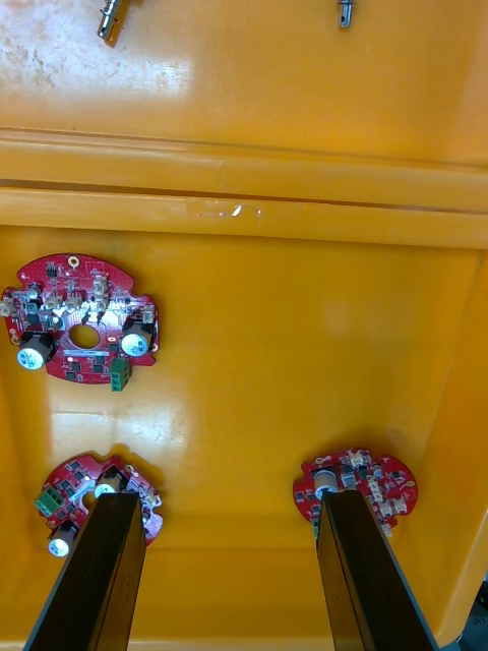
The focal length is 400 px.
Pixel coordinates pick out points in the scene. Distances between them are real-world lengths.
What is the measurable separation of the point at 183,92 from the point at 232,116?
2.8 cm

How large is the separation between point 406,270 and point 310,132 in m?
0.10

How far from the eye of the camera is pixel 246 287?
24.4 centimetres

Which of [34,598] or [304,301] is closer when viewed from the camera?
[304,301]

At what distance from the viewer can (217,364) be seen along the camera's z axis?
0.864 ft

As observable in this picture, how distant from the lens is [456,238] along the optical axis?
0.568 feet

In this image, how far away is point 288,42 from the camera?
0.651 feet

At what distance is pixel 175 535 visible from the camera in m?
0.32

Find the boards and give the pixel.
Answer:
[87, 498]

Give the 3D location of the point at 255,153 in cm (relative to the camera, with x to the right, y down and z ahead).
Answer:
(1.2, -8.7, 21.5)

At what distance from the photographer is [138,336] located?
22.6 centimetres

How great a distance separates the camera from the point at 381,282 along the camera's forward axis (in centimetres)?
24.6

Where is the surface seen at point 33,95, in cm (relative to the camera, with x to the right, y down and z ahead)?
(-10.3, -11.3, 20.2)

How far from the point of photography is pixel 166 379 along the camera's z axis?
26.6cm

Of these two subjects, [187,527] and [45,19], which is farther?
[187,527]

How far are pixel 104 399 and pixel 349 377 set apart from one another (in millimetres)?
167

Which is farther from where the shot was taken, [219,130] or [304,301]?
[304,301]

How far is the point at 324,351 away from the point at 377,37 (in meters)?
0.18
